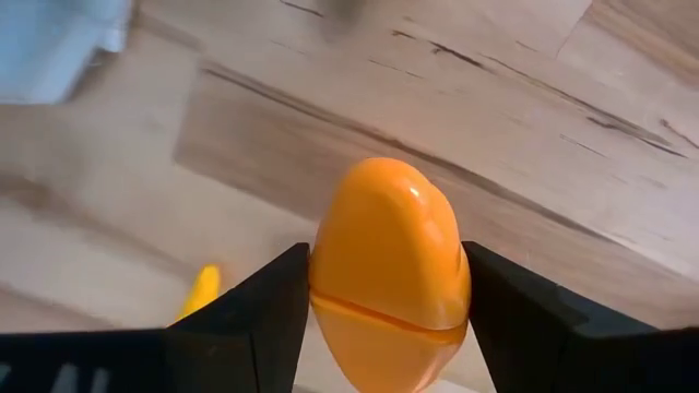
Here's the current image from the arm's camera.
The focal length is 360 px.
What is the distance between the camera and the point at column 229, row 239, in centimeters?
Approximately 13.8 cm.
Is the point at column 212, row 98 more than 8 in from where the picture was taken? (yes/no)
No.
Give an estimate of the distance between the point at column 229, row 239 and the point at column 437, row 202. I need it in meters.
Approximately 0.088 m.
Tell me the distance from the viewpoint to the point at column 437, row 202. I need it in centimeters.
Approximately 8.4 cm.
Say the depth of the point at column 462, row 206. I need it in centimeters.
Approximately 13.1 cm.
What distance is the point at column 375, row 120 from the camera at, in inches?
Approximately 4.7 in.
